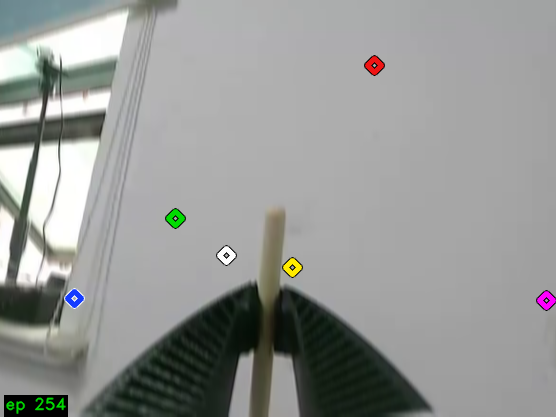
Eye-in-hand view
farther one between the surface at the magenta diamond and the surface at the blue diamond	surface at the blue diamond
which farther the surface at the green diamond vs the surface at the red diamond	surface at the green diamond
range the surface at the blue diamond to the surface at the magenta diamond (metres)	0.559
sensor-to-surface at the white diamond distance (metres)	0.513
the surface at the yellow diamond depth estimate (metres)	0.464
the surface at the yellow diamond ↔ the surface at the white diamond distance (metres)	0.091
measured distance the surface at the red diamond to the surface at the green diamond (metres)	0.304
